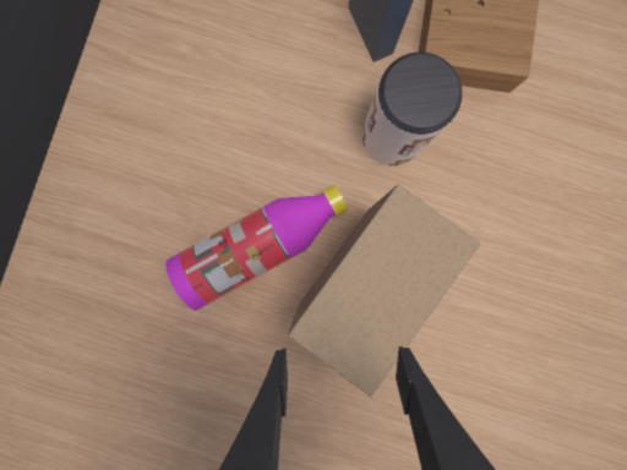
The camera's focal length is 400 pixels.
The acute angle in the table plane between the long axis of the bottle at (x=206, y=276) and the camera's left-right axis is 29 degrees.
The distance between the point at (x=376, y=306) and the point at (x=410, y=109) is 6in.
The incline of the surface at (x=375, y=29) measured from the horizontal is 90 degrees.
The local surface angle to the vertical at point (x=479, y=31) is 90 degrees.
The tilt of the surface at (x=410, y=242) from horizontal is 0 degrees.
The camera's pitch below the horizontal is 87 degrees.
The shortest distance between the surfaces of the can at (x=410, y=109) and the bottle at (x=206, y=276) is 2in.
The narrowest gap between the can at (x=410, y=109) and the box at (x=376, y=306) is 2in.
